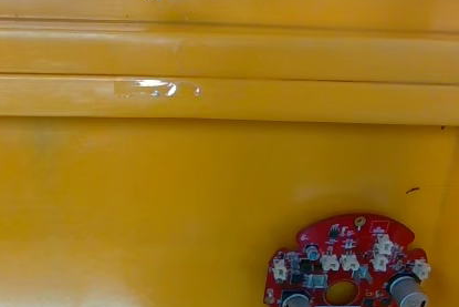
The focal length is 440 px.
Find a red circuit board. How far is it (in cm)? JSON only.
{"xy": [362, 236], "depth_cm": 23.6}
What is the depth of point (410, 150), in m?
0.234
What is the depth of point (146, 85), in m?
0.159
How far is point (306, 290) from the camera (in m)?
0.254
